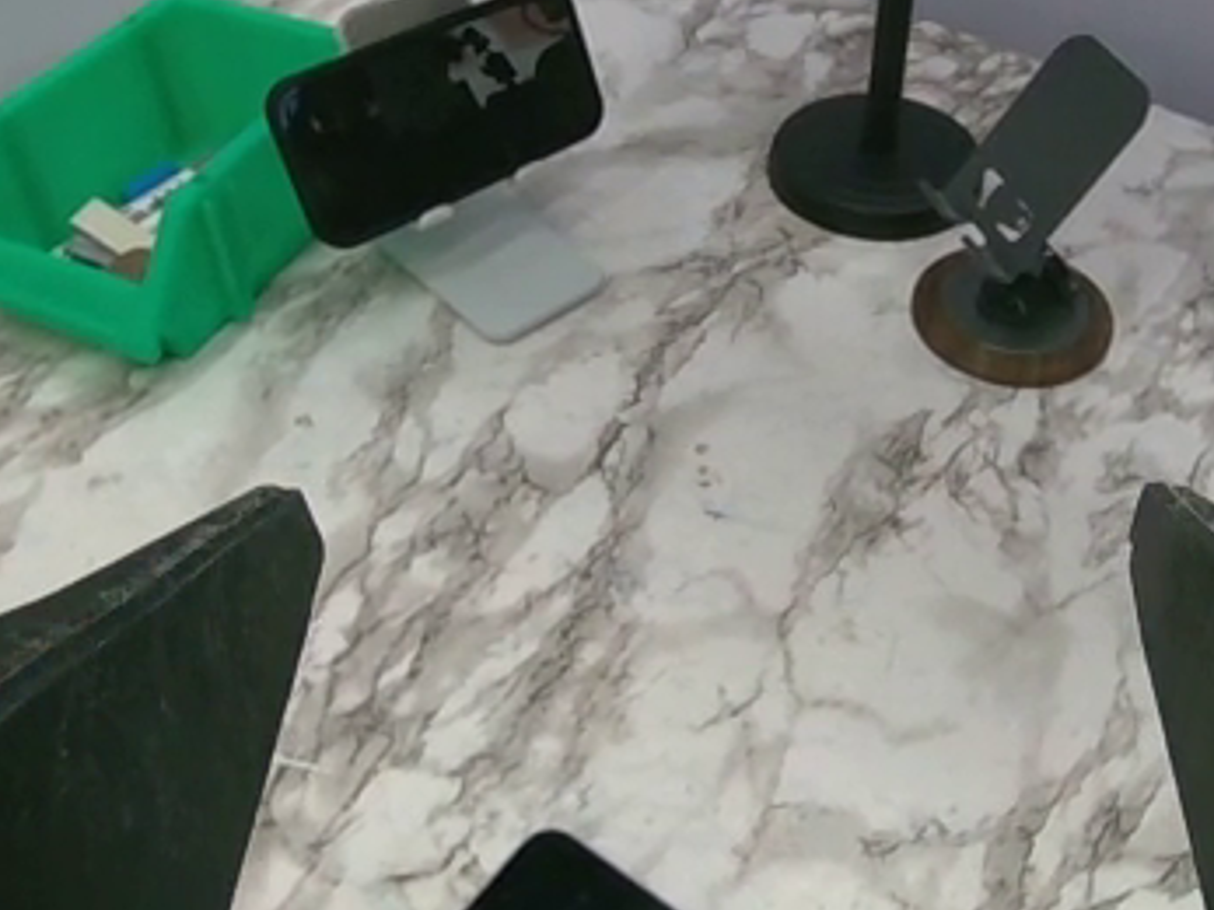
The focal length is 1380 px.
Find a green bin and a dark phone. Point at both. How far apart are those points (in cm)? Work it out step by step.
Green bin: at (169, 92), depth ~ 67.8 cm
Dark phone: at (442, 110), depth ~ 59.5 cm
Gap across the image ~ 15.9 cm
Depth gap = 67.8 - 59.5 = 8.3 cm
Total distance = sqrt(gap across the image**2 + depth gap**2) = sqrt(15.9**2 + 8.3**2) = 17.9 cm
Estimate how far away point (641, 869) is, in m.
0.439
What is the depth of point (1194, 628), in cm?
12.8
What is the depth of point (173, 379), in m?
0.585
